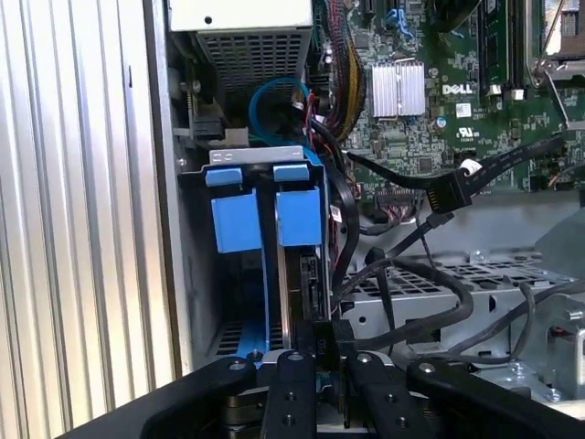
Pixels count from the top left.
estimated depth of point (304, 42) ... 172 mm
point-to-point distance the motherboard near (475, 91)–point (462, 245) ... 135 mm
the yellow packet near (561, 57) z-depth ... yellow packet not visible
